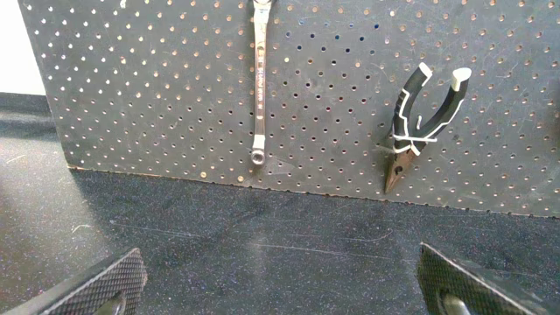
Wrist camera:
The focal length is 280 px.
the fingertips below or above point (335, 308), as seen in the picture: above
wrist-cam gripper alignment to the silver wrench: left 1.2 inches, up 2.1 inches
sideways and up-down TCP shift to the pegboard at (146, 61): left 6.6 inches, up 1.1 inches
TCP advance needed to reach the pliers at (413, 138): 8.5 inches
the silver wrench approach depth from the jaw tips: 9.9 inches
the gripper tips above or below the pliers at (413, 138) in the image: below
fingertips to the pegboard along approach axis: 10.6 inches
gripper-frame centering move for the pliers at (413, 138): right 5.3 inches, down 1.6 inches
